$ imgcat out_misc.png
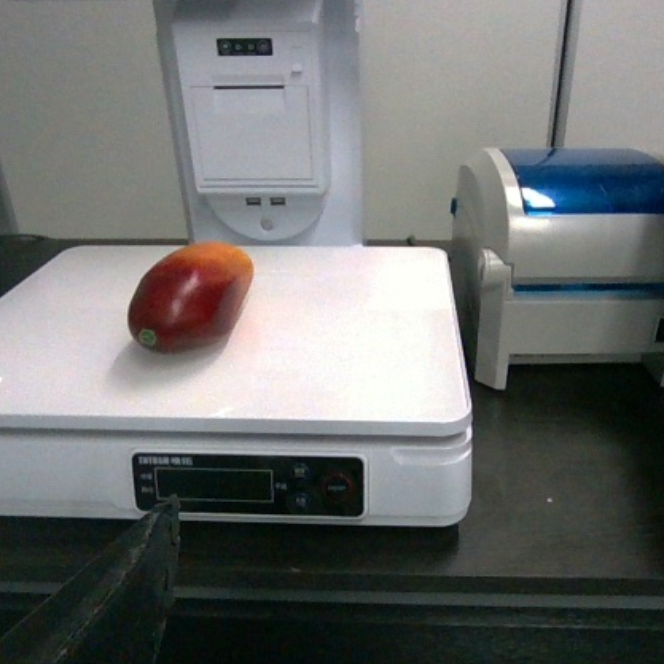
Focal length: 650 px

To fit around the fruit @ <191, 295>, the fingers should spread 63 mm.
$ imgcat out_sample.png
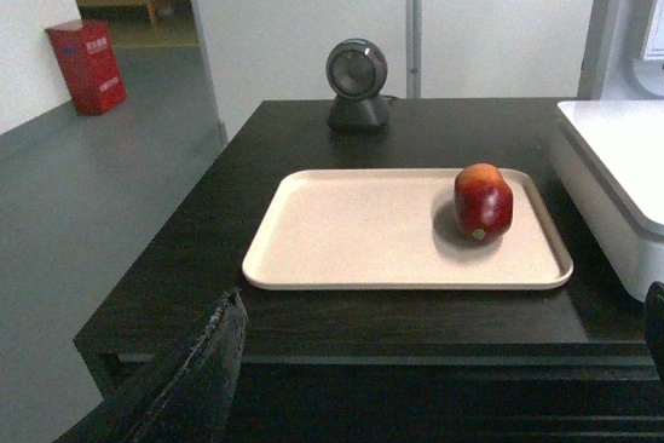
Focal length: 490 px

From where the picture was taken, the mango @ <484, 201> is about 461 mm away.
